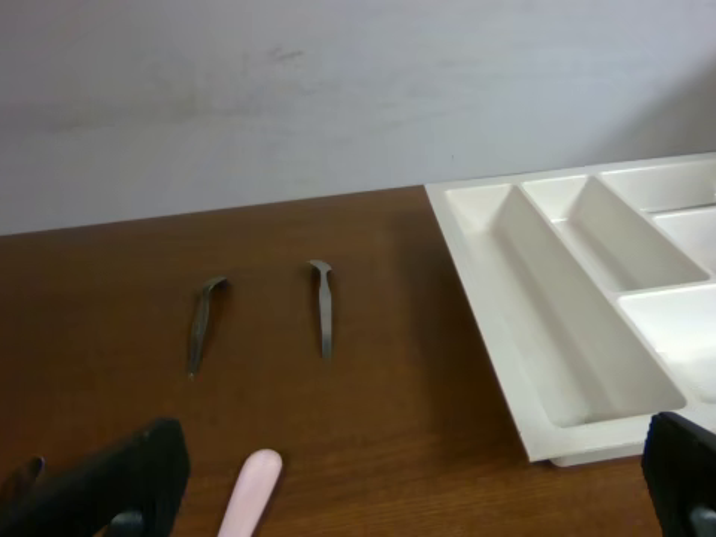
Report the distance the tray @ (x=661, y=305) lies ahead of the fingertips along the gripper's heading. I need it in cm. around 21.5 cm
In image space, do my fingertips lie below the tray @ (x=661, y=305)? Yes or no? yes
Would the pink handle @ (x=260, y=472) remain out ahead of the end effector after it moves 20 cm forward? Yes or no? no
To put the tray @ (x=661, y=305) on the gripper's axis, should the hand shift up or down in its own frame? down
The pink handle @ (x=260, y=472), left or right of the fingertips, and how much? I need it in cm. 9.0 cm left
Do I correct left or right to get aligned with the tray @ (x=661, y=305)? right
